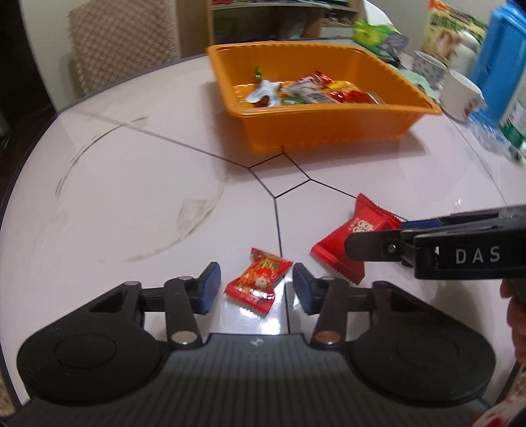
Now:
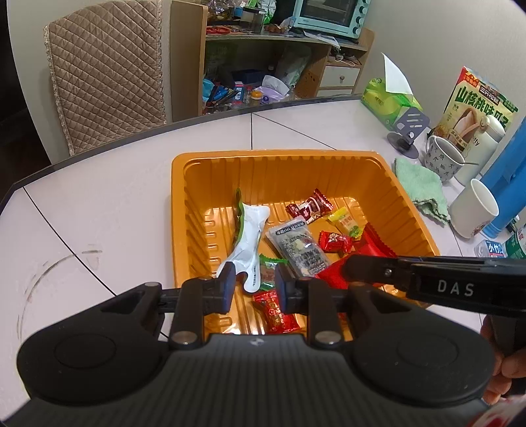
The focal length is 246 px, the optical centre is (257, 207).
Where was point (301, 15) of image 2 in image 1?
out of view
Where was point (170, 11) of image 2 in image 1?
out of view
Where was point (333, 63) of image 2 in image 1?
[328, 24]
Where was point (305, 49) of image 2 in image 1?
[301, 14]
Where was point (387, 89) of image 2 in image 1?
[370, 24]
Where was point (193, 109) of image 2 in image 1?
hidden
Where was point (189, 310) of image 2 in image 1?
on the gripper
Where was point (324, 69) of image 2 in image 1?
[320, 30]
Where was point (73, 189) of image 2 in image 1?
[119, 96]
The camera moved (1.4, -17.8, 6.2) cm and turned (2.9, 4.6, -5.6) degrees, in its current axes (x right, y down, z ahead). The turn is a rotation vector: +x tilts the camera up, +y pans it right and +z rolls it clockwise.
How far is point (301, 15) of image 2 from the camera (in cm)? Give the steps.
In image 1: out of view, so can't triangulate
Estimated depth ~ 78.7 cm
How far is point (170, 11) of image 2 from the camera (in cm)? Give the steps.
In image 1: out of view, so can't triangulate
Estimated depth ~ 77.8 cm
